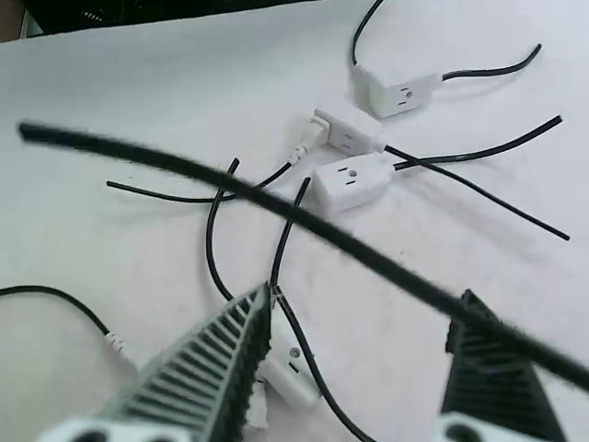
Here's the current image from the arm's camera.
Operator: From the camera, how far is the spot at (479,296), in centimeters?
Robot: That's 25.8 centimeters.
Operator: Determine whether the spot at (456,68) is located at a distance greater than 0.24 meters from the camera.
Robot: Yep.
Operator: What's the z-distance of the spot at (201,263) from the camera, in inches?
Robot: Roughly 10.7 inches.
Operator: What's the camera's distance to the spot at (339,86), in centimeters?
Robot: That's 35.6 centimeters.
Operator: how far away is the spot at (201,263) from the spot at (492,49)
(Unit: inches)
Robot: I get 12.6 inches.
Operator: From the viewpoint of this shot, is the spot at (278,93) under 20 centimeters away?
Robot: Nope.
